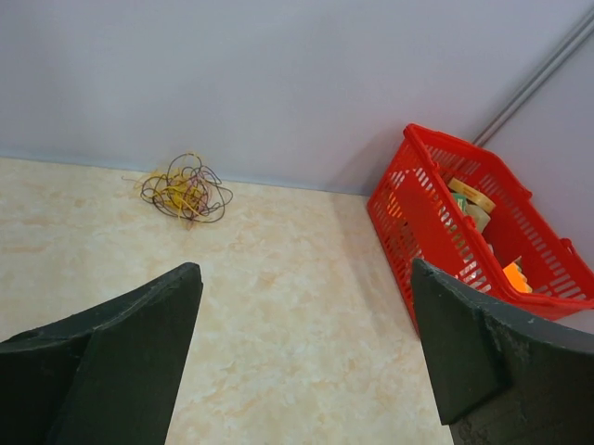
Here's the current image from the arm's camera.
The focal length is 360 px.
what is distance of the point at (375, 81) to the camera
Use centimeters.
71.6 cm.
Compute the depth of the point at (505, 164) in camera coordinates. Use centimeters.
90.8 cm.
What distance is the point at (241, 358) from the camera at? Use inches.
21.5 in.
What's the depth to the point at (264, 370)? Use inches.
21.6 in.
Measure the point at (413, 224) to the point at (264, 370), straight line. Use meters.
0.427 m.
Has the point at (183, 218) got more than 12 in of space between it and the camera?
Yes.
